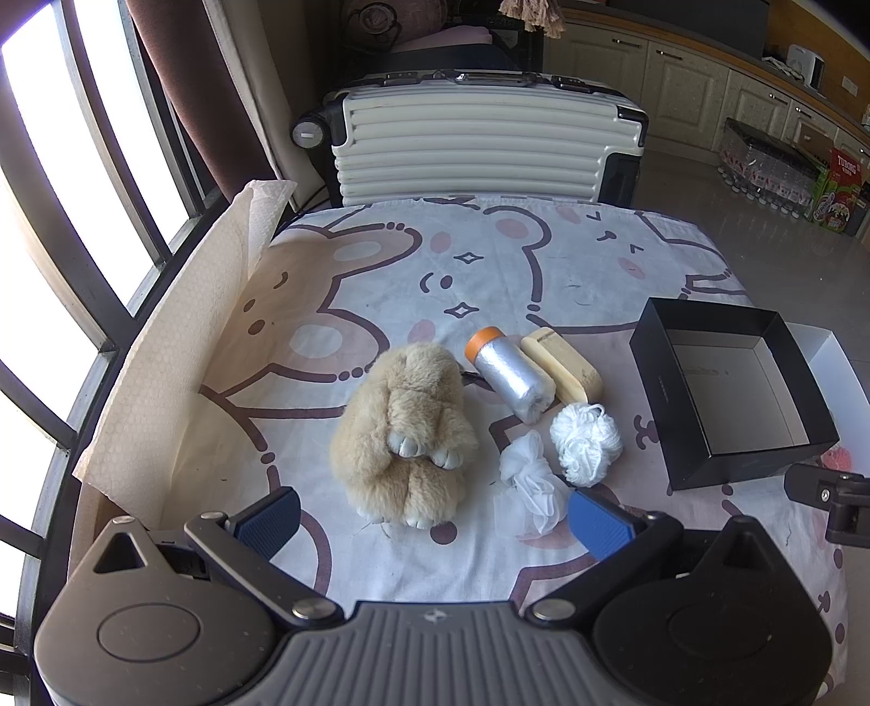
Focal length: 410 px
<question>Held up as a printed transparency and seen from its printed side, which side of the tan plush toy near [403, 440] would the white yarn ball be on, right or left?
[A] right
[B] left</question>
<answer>[A]</answer>
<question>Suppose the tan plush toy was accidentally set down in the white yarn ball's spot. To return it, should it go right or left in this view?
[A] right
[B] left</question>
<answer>[B]</answer>
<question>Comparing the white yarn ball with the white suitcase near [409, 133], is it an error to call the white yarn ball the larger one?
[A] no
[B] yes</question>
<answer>[B]</answer>
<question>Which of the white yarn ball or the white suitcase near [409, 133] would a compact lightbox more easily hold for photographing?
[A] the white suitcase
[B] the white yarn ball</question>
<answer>[B]</answer>
